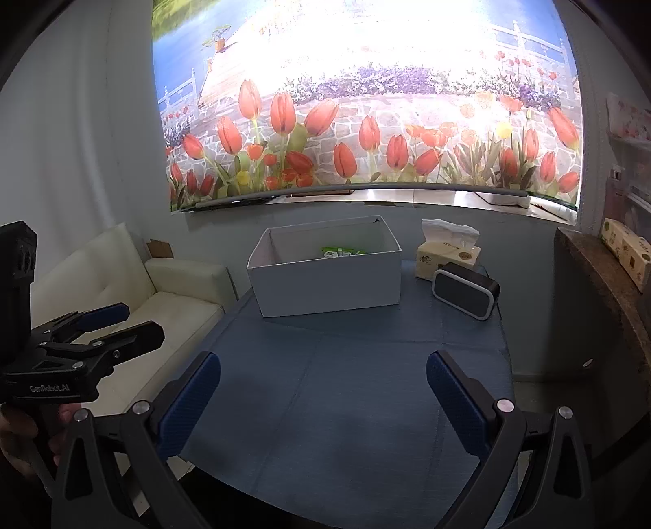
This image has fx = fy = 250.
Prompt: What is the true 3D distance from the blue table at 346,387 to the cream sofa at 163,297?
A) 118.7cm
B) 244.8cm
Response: A

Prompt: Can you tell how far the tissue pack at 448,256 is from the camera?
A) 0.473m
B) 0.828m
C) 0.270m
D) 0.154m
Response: A

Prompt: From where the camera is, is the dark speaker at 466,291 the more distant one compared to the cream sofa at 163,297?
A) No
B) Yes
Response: A

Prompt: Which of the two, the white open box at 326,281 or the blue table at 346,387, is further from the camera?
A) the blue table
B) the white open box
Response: B

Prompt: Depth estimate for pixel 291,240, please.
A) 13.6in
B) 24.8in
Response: B

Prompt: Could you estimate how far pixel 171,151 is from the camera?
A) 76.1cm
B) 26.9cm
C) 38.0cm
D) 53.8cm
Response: A

